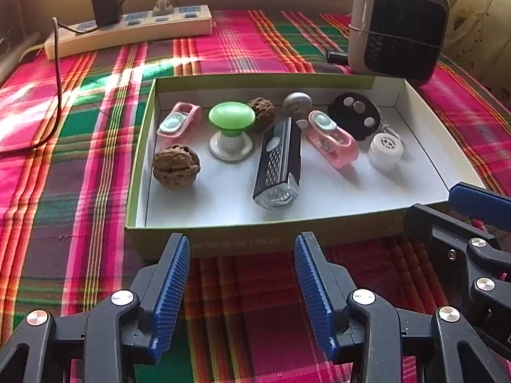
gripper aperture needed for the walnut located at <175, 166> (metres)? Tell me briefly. Maybe 0.031 m.
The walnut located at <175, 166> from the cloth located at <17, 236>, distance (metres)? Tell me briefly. Approximately 0.131 m.
